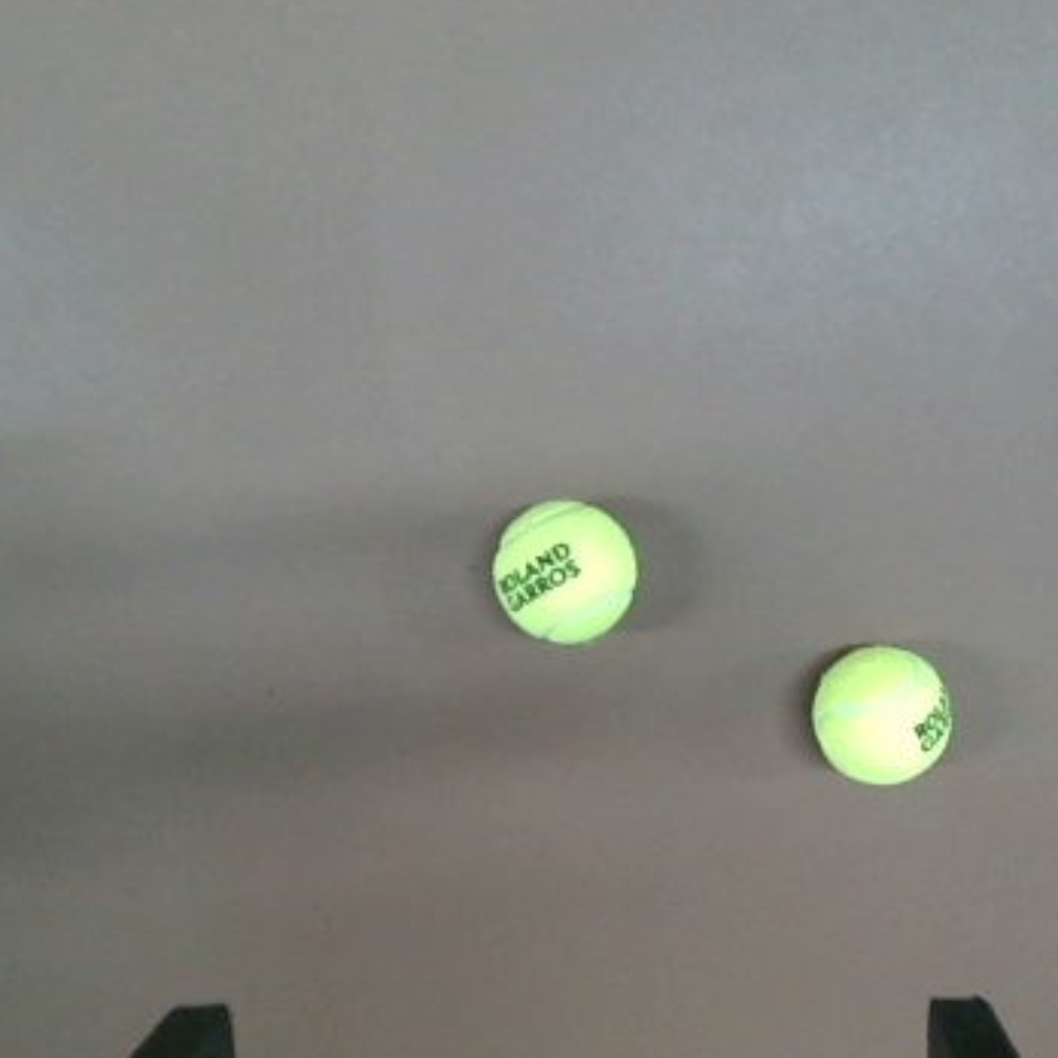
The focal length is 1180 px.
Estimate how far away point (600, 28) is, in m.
0.545
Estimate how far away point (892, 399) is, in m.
0.583
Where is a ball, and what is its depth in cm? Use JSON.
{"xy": [563, 567], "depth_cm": 55.4}
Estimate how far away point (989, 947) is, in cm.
65.3
